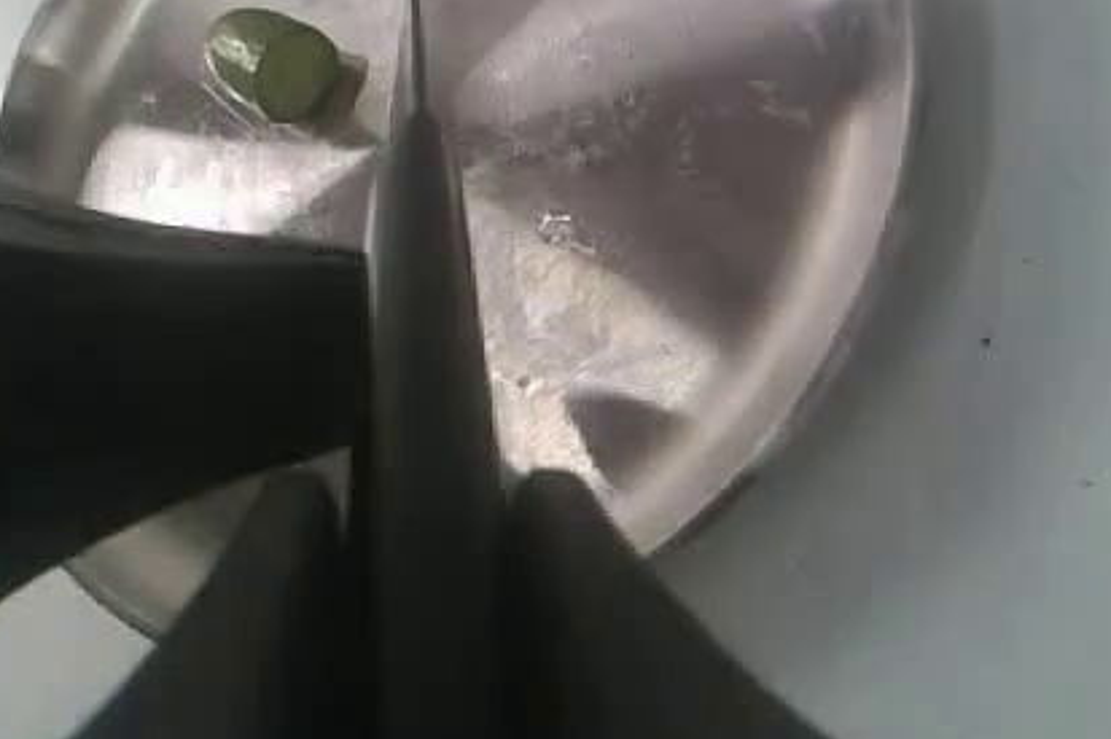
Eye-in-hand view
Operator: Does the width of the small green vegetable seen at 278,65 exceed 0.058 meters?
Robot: No.
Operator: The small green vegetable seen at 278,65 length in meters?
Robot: 0.035 meters.
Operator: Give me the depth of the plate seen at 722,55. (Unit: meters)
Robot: 0.294 meters.
